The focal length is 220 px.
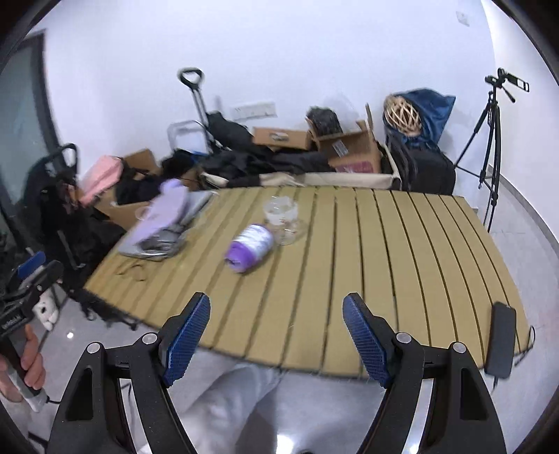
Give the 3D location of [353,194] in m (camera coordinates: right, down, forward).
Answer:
(0.225, -0.124, 0.593)

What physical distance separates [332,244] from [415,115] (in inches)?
30.80

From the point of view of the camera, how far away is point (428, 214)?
0.470m

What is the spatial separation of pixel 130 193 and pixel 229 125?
2.018 ft

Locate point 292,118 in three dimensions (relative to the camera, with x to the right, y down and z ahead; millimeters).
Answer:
(84, -618, 1004)

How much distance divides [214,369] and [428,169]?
3.626 ft

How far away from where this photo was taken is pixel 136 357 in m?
0.062

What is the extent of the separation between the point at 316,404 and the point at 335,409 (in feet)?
0.210

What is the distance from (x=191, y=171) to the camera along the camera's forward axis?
0.940 meters

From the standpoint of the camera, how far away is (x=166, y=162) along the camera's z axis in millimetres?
865

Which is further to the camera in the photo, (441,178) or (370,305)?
(441,178)

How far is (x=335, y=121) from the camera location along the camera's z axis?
2.703ft

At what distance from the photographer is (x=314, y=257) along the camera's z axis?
43.5 cm

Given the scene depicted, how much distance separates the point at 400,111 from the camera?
723 mm

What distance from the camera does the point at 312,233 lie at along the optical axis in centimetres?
49.5

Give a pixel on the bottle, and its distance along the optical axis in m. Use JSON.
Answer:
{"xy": [250, 247], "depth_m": 0.408}

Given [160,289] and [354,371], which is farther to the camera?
[160,289]

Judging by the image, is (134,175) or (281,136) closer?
(281,136)
